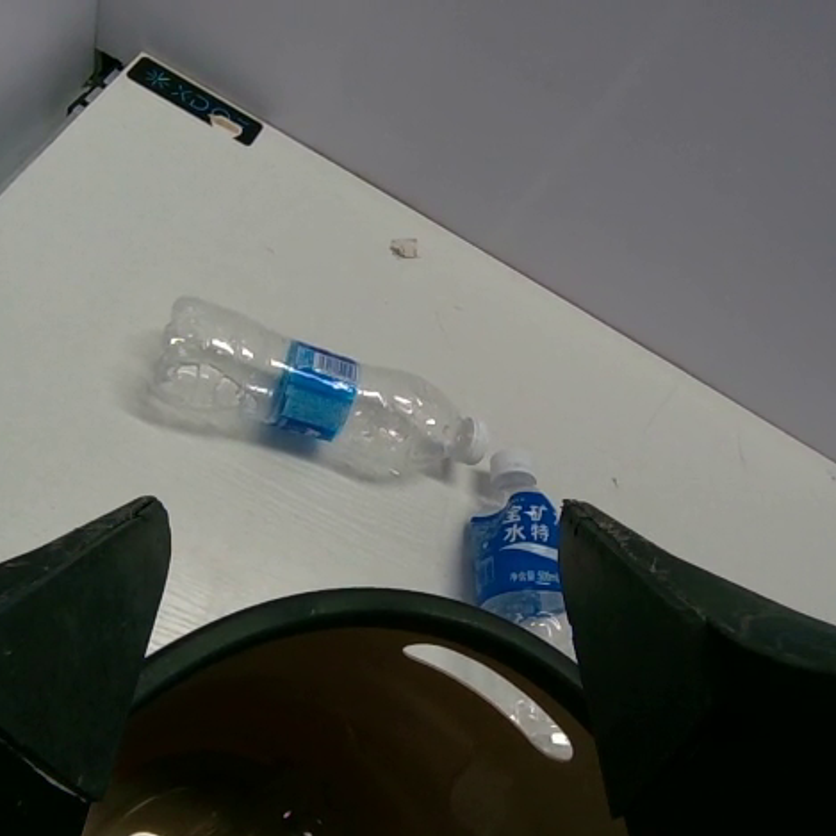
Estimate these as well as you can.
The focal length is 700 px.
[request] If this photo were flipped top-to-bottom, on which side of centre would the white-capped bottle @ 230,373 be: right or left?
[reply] left
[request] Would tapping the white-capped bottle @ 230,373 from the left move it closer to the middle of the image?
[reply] yes
